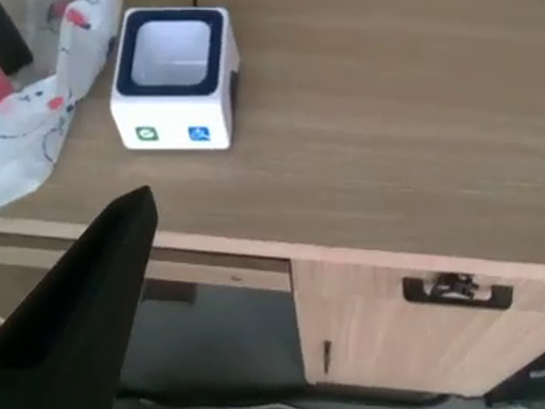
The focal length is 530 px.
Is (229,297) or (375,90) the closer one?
(375,90)

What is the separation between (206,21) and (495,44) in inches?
11.71

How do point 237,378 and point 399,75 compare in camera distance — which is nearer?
point 399,75

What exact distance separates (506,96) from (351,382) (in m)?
0.606

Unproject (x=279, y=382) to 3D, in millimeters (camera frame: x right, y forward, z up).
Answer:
(16, 1058, -359)

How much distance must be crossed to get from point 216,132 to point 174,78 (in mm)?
56

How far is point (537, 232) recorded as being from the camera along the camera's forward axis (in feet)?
1.409

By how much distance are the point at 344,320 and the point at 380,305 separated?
0.073 metres

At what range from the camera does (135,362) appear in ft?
3.617

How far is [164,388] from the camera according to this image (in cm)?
106.7

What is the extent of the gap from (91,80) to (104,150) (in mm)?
74

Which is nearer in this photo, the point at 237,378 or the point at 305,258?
the point at 305,258

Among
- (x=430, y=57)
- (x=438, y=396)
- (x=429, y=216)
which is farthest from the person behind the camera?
(x=438, y=396)

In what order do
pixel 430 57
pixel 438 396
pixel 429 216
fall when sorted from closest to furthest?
pixel 429 216, pixel 430 57, pixel 438 396

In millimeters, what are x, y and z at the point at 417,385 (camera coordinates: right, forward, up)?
(256, 902, -318)

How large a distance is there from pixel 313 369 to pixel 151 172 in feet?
1.709

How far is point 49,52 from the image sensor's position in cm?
54.4

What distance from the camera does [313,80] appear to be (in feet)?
1.731

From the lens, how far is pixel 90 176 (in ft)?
1.572

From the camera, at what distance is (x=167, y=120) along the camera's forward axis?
1.519 ft

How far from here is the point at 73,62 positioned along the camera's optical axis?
0.488 m

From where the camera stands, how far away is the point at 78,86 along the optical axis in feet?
1.642

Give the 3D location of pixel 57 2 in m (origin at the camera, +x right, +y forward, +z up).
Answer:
(-0.219, 0.575, 0.207)
